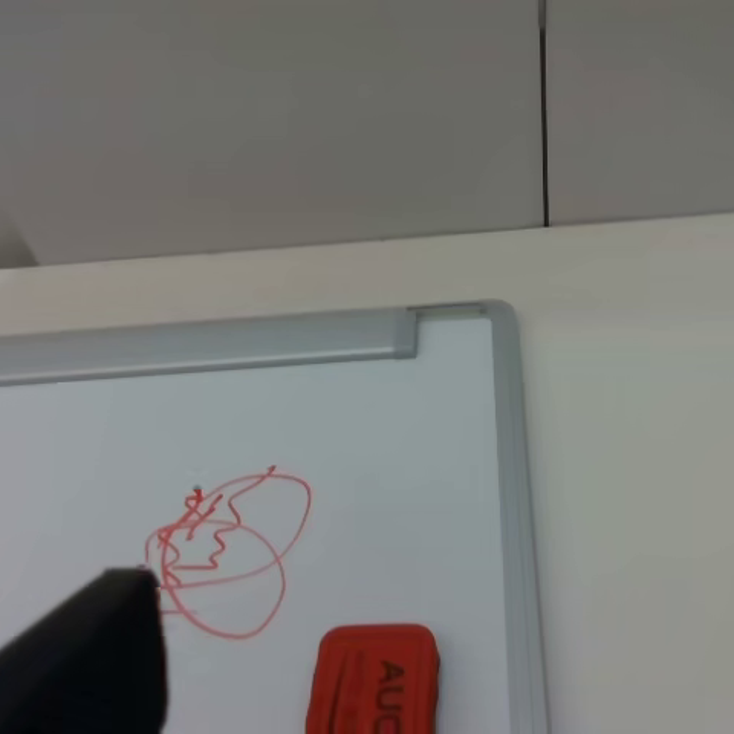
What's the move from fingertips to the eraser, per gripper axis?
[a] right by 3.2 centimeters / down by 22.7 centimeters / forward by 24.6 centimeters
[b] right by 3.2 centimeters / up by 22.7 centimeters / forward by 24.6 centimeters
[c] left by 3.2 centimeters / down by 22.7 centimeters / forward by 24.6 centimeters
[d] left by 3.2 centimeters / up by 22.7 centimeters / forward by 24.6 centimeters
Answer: c
